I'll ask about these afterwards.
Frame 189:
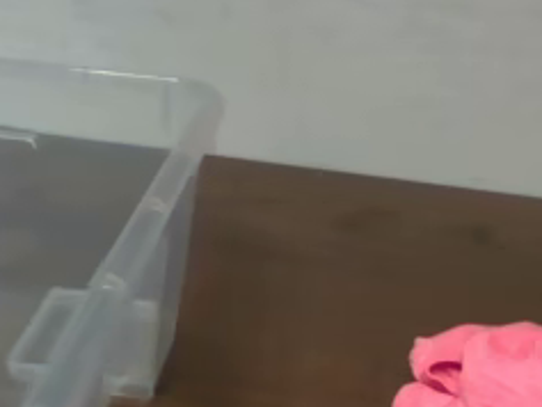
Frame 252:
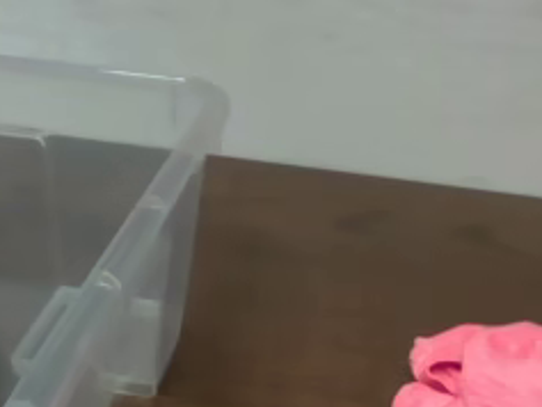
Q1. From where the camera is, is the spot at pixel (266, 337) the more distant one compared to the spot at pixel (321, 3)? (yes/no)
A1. no

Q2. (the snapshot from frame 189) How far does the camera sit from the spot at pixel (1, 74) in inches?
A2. 15.4 inches

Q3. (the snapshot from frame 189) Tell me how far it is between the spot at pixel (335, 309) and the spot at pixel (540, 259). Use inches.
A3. 6.7 inches

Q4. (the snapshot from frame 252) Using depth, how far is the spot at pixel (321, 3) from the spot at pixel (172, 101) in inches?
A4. 9.3 inches

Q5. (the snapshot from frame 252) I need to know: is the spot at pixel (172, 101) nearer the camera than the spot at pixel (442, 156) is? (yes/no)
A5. yes

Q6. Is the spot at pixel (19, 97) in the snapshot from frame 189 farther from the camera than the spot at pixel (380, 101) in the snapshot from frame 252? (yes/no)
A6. no

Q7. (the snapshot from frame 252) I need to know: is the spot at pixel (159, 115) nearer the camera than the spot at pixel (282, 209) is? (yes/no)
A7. yes

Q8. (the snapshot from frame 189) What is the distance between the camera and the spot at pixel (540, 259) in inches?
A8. 20.4 inches

